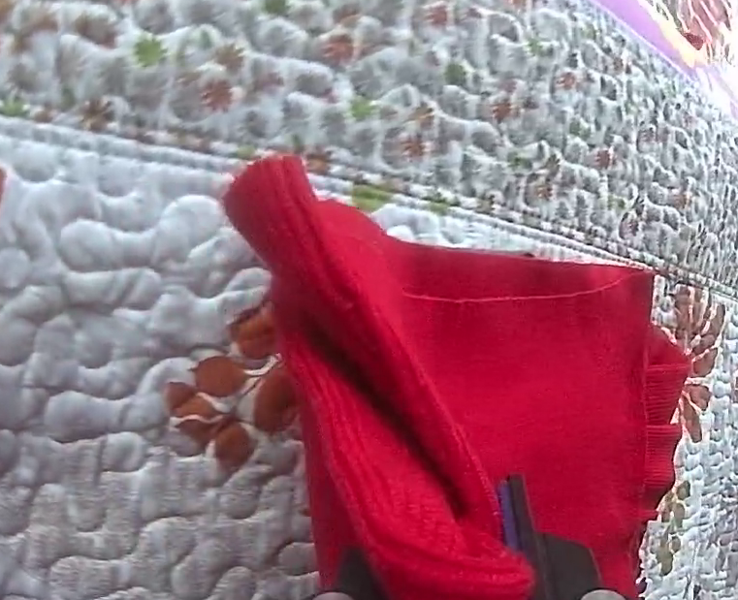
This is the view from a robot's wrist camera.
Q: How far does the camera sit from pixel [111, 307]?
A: I'd say 21.1 centimeters.
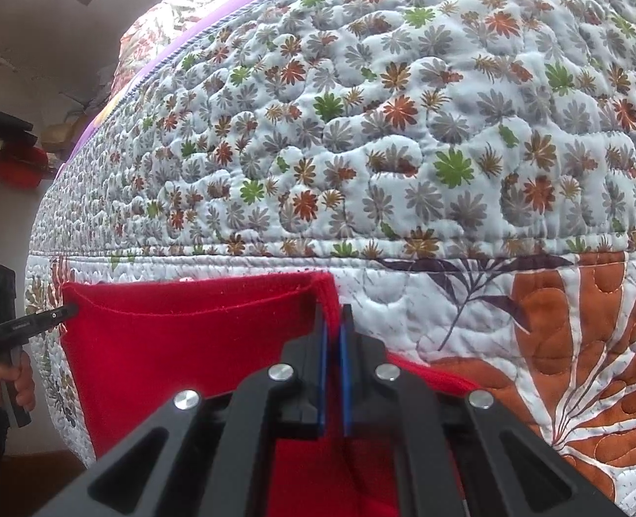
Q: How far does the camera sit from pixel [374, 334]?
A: I'd say 12.6 centimeters.
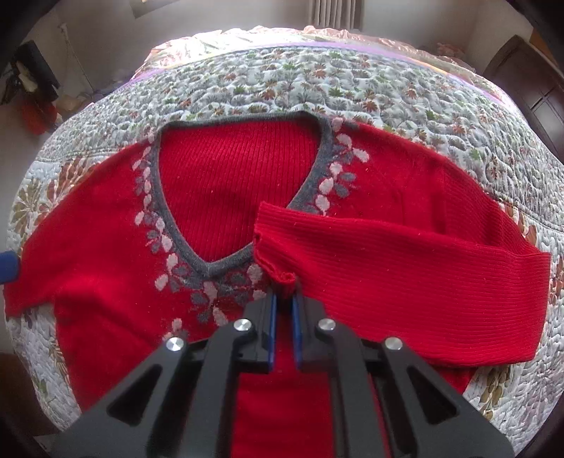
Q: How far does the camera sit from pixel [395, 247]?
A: I'd say 12.3 centimeters.
